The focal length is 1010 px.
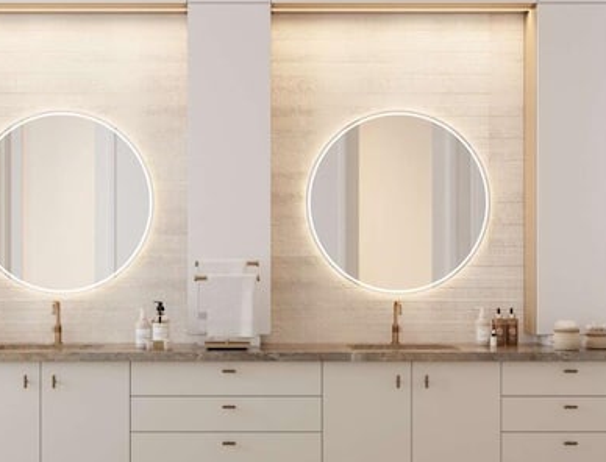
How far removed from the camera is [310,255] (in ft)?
15.5

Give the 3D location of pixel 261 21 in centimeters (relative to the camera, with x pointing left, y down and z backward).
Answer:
(18, -93, -445)

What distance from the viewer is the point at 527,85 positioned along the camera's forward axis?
472 centimetres

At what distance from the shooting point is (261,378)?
13.8 ft

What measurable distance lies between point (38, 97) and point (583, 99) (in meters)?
2.49

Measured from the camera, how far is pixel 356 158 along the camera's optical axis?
474 centimetres

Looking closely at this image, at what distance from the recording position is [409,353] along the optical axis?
4.21 m

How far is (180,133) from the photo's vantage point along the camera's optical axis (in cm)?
470

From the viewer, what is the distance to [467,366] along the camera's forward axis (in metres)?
4.26

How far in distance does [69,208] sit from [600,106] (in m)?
2.45

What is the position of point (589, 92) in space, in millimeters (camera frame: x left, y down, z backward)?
(-1269, -615, -4567)

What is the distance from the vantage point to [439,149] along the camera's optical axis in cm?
478

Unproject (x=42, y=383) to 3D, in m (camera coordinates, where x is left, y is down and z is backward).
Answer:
(1.08, 0.63, -4.14)

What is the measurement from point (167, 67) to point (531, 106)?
168 centimetres

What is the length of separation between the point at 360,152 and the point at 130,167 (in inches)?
42.4

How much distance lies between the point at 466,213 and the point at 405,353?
88 centimetres

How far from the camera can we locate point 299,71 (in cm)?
473

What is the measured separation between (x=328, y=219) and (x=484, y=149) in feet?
2.64
